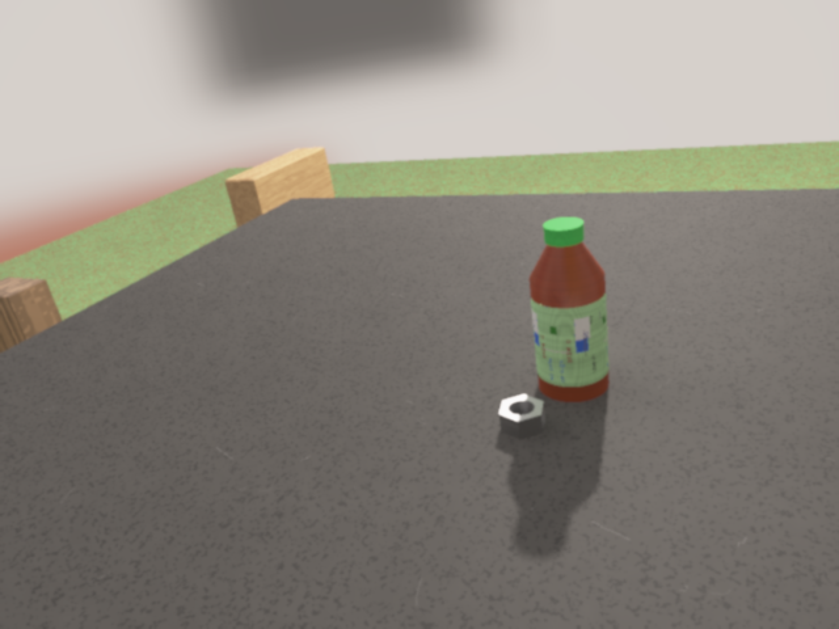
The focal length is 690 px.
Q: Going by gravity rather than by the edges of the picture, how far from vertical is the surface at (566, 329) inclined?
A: 0°.
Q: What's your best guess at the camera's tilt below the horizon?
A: 25°.
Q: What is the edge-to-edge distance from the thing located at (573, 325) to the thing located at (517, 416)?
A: 2.7 cm.
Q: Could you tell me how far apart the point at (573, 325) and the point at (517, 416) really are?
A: 8.1 cm.
